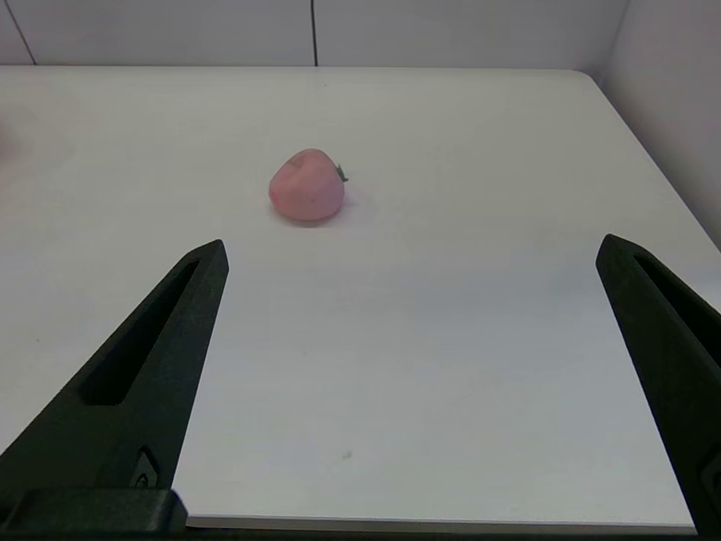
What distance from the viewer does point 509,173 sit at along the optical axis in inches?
18.67

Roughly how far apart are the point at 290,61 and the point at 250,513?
0.61m

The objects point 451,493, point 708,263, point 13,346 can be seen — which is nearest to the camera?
point 451,493

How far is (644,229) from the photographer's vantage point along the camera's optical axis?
1.331 feet

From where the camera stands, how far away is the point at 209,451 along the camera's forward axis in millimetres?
263

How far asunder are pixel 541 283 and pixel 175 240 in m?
0.29

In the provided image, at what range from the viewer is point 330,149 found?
0.51m

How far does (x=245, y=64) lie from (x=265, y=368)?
53.8cm

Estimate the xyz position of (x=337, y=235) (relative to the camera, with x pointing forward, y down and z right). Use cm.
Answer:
(40.2, -2.9, -1.9)

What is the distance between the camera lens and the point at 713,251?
0.39 m

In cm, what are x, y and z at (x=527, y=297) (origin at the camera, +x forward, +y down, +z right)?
(34.8, 1.9, 12.1)

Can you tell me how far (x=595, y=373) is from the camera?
0.977 ft

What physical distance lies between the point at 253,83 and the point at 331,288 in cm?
41.2

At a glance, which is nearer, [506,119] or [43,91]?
[506,119]

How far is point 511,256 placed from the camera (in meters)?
0.38

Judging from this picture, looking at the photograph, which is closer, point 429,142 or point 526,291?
point 526,291

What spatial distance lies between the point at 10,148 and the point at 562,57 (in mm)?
691

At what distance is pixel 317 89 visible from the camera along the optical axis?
0.64 m

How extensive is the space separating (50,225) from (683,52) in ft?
2.10

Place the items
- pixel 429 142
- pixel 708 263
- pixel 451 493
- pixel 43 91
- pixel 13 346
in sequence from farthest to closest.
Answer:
1. pixel 43 91
2. pixel 429 142
3. pixel 708 263
4. pixel 13 346
5. pixel 451 493

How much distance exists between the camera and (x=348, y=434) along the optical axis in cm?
27.0

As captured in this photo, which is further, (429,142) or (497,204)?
(429,142)

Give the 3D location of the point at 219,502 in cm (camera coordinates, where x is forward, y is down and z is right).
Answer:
(24.3, 11.6, -7.1)
